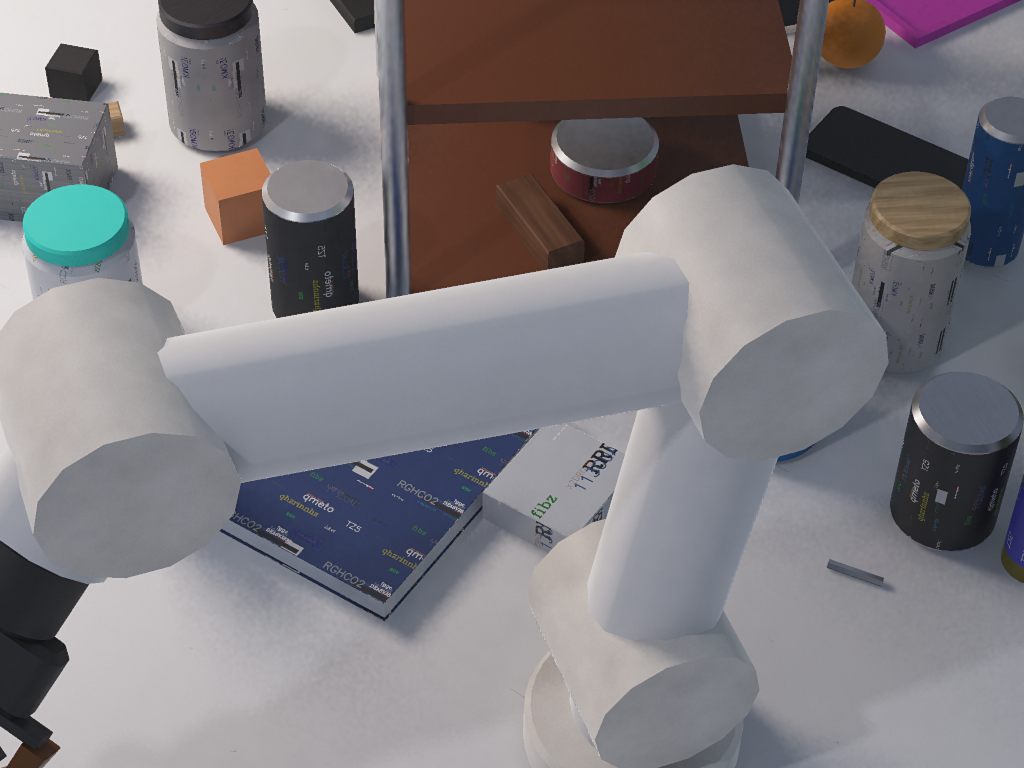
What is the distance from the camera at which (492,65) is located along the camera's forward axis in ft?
5.067

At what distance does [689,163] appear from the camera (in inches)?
69.11

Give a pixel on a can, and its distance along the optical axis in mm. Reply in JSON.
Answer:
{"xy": [955, 460], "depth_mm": 1437}

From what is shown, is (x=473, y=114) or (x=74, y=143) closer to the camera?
(x=473, y=114)

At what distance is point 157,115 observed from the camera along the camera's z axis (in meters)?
1.812

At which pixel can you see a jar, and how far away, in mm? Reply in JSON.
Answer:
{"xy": [913, 263], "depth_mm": 1537}

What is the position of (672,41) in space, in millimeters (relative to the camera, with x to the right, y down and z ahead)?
(115, -245, 1566)

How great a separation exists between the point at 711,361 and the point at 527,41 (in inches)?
21.41

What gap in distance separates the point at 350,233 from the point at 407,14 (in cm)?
16.3

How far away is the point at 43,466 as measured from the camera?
106.7 cm

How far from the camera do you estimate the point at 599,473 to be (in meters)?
1.515

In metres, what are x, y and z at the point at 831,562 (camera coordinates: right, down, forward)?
(0.218, 0.122, 1.493)

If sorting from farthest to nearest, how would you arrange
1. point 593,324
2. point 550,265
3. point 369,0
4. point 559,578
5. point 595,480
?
point 369,0 > point 550,265 > point 595,480 > point 559,578 > point 593,324

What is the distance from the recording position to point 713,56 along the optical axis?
155.5cm

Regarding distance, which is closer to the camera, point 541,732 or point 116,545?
point 116,545

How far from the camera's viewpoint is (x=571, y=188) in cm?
171.6

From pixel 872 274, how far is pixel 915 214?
5.6 cm

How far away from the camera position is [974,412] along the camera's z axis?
1.449m

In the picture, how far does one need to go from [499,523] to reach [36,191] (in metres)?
0.471
